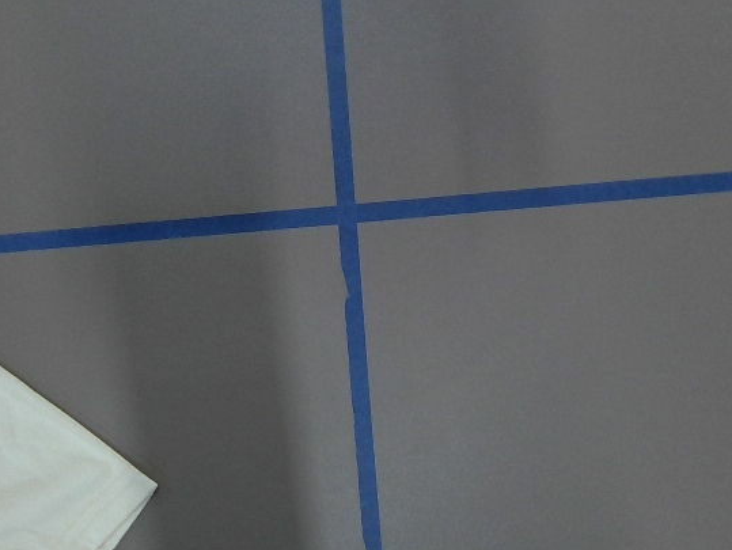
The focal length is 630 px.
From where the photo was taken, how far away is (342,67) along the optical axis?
0.327m

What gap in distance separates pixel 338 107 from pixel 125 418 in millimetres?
205

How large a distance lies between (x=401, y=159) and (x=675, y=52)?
0.147 metres

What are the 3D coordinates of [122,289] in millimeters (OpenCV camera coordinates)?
(-132, 8, 336)

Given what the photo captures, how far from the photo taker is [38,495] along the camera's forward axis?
343mm

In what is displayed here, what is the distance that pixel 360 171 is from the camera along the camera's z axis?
1.085 ft

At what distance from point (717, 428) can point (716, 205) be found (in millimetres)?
117

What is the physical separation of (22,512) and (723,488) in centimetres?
38.6

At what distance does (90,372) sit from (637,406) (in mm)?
296

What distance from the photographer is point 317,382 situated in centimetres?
33.9

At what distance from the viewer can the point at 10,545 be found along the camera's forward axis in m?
0.345

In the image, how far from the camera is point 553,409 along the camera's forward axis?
0.338 meters

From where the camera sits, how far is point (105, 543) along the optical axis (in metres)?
0.345

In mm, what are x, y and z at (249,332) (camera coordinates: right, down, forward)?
(-63, 31, 337)

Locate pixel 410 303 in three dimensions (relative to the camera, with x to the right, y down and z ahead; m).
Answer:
(0.024, 0.015, 0.335)

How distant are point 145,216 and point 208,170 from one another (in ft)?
0.138

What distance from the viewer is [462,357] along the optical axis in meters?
0.337

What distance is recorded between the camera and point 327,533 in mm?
344
